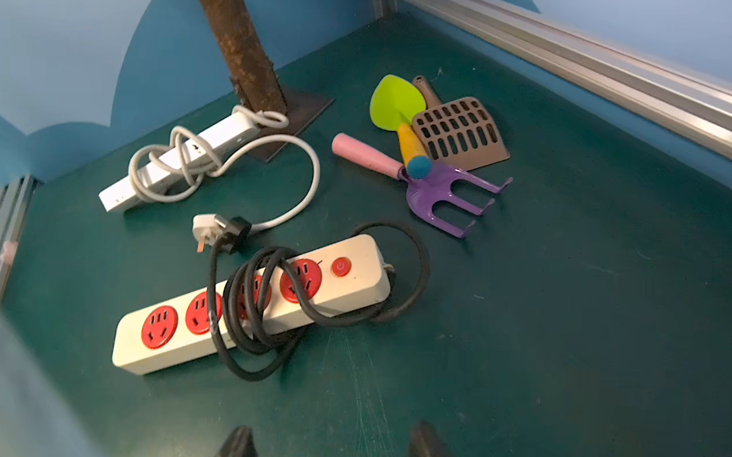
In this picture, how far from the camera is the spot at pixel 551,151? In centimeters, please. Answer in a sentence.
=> The spot at pixel 551,151 is at a depth of 43.4 centimeters.
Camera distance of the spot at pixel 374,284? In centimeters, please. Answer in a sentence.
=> The camera sees the spot at pixel 374,284 at a depth of 30.2 centimeters.
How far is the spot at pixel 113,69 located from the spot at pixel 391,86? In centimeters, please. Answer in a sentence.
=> The actual distance between the spot at pixel 113,69 and the spot at pixel 391,86 is close to 46.4 centimeters.
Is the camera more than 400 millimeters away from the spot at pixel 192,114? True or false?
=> true
